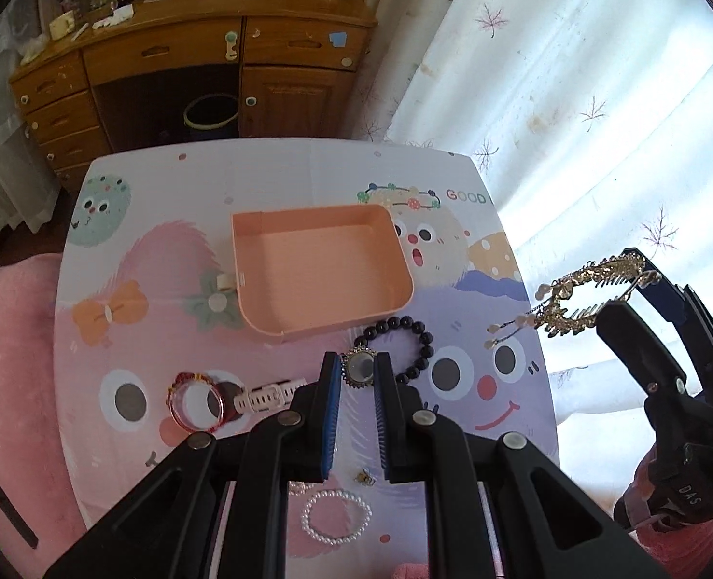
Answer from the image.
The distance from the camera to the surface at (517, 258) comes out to 17.1 inches.
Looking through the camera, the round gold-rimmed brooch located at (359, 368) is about 5.1 inches away.
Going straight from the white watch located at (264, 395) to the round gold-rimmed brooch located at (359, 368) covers 5.2 inches.
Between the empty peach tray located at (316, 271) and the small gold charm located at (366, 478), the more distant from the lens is the empty peach tray.
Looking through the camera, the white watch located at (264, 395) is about 8.9 inches away.
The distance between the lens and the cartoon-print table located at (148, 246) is 11.3 inches.
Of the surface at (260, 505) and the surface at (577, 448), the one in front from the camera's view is the surface at (260, 505).
